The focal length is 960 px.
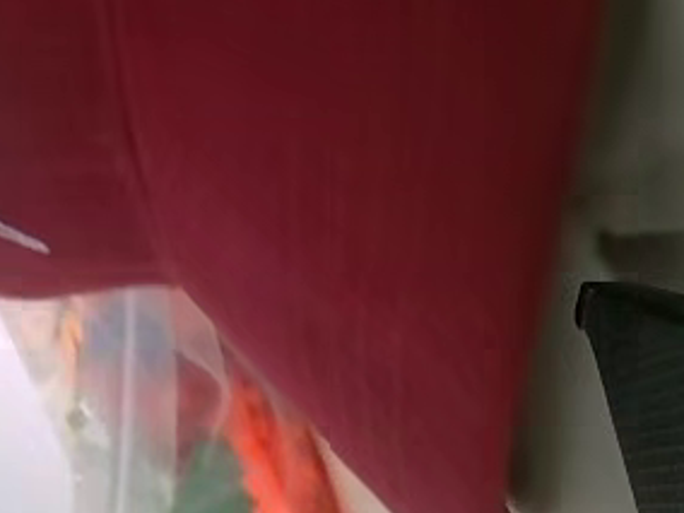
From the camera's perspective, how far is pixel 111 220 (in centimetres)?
16.8

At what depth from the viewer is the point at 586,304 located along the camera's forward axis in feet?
0.34

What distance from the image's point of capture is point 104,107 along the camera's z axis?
0.14 meters

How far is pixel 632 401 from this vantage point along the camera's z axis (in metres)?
0.10

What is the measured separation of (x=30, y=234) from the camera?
175 mm

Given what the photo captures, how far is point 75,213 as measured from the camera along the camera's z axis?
168 millimetres

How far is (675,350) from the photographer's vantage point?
0.09 meters
